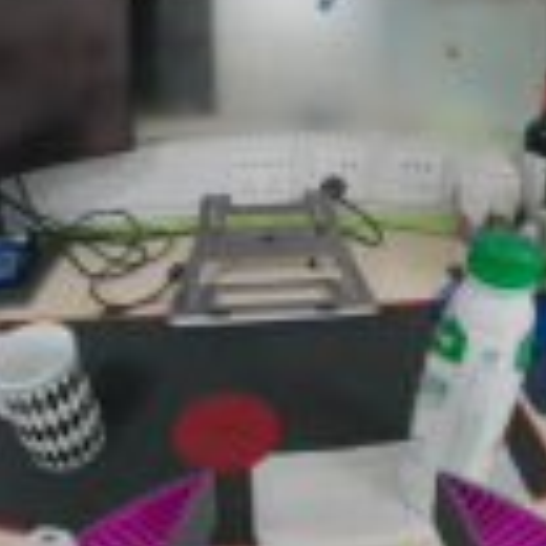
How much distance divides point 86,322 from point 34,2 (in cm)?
42.6

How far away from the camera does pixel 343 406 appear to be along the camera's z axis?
1.276 feet

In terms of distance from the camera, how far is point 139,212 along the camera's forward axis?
70.4 cm

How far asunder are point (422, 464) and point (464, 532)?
0.179 meters

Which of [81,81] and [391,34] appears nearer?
[81,81]

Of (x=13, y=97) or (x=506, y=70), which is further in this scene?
(x=506, y=70)

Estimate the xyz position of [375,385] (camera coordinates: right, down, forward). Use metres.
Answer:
(0.094, 0.105, 0.410)

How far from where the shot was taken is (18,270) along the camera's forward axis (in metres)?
0.574

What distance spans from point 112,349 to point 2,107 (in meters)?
0.365

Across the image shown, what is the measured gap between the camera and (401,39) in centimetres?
59.9

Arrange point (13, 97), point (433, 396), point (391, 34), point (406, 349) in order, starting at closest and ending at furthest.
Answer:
1. point (433, 396)
2. point (406, 349)
3. point (13, 97)
4. point (391, 34)

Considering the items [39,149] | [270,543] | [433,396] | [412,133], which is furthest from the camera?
[412,133]

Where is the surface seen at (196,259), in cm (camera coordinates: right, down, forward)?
(-9.6, -1.7, 57.2)

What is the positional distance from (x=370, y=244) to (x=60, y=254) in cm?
48.3

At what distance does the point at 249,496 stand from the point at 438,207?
551 mm

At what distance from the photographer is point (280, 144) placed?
2.147 feet

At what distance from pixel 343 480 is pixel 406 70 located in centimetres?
57.2

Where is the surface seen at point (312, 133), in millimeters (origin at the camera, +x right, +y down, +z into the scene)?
(56, -209, 666)

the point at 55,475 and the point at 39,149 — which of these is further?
the point at 39,149

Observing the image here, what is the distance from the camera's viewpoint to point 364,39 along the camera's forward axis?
1.973 ft

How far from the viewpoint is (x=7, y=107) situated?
0.513 m

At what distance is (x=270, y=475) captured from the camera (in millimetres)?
327

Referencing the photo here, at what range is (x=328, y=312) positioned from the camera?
0.506m
